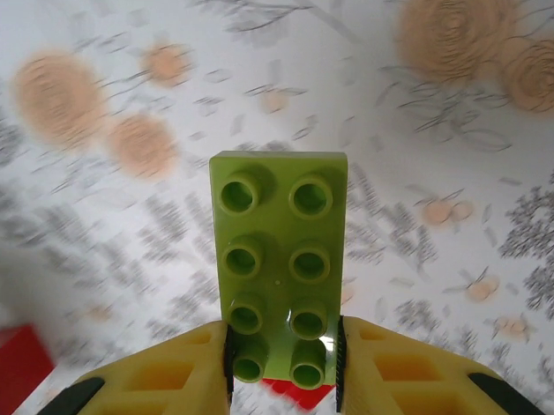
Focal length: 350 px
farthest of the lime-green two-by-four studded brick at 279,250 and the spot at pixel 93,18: the spot at pixel 93,18
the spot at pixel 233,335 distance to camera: 8.7 centimetres
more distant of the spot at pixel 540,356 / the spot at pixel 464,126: the spot at pixel 540,356
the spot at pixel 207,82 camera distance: 14.8 centimetres
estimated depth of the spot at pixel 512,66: 13.7 centimetres
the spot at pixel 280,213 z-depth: 7.9 centimetres
